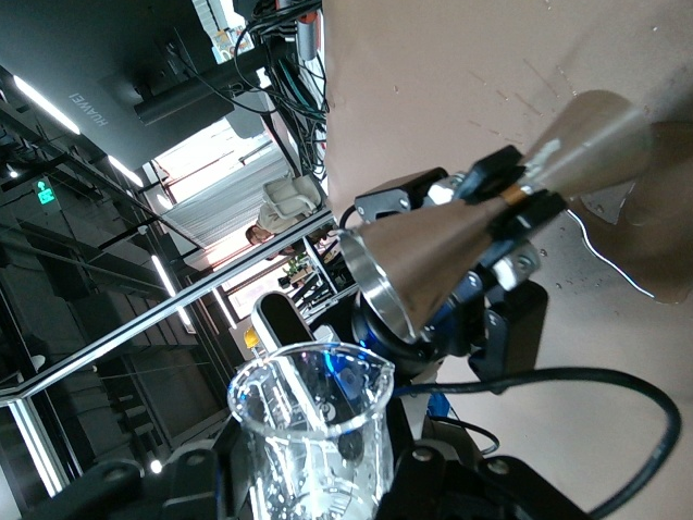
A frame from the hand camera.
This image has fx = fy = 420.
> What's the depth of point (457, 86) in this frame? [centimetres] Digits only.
38.1
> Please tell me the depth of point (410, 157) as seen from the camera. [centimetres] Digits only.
56.6
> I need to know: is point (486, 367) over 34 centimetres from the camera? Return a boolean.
false
